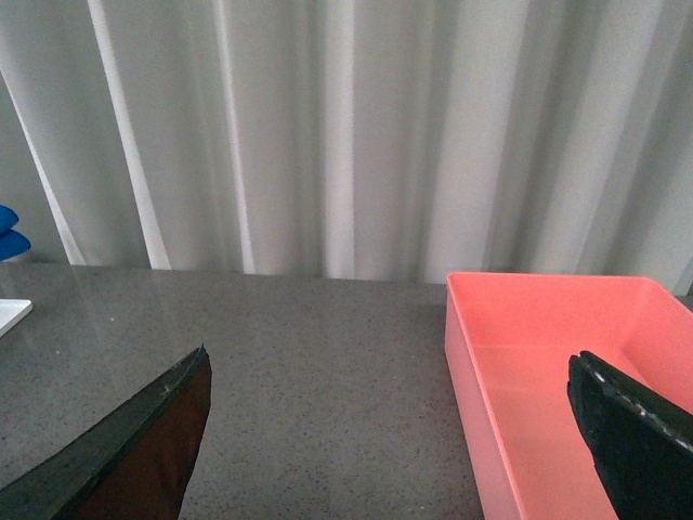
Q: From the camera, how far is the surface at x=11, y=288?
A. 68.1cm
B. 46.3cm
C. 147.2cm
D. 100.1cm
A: A.
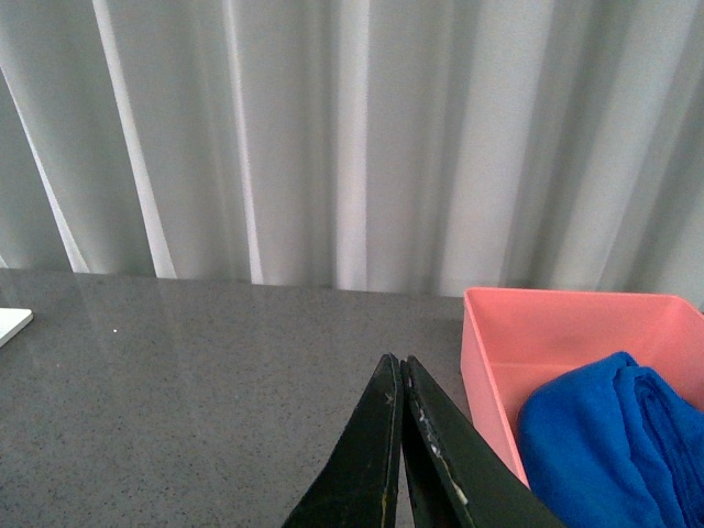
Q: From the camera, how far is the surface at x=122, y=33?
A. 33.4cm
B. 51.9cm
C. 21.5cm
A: B.
